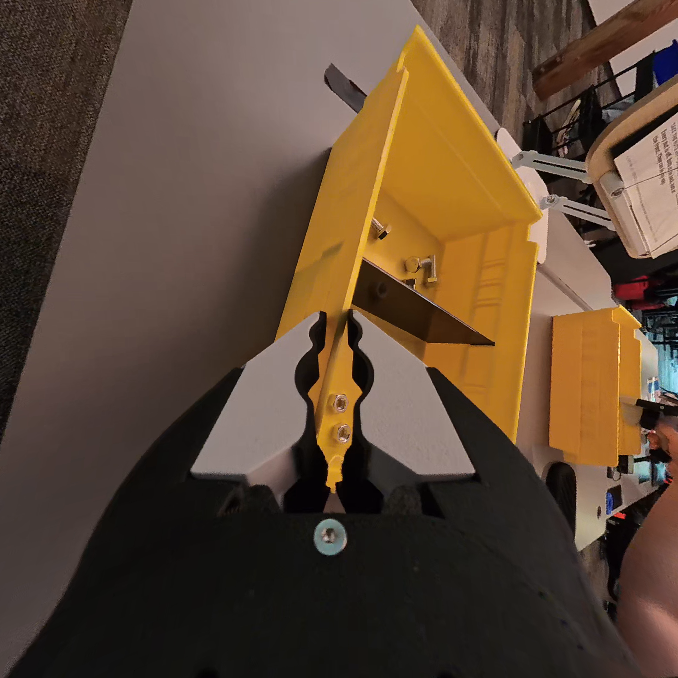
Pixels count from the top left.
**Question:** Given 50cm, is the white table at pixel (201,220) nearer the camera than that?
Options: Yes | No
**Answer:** Yes

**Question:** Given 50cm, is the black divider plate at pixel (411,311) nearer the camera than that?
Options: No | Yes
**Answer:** Yes

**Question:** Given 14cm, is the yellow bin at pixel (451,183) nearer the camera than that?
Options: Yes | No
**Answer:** No

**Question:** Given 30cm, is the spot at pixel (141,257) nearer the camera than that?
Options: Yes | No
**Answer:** Yes

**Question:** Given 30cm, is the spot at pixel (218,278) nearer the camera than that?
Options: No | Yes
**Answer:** Yes

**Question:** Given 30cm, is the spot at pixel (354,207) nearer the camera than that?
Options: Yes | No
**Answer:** Yes

